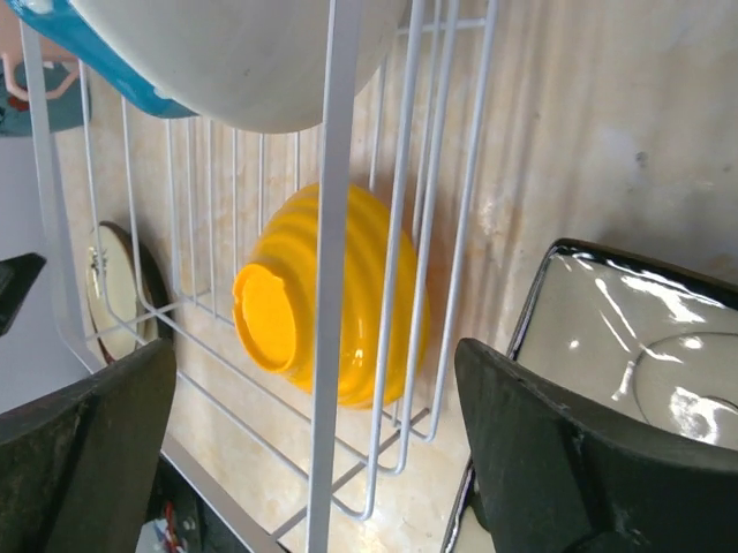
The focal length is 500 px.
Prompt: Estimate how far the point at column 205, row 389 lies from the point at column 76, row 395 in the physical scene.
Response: 39.2 centimeters

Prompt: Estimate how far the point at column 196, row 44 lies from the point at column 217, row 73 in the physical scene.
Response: 1.0 centimeters

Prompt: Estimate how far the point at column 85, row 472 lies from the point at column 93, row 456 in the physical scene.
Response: 0.3 centimeters

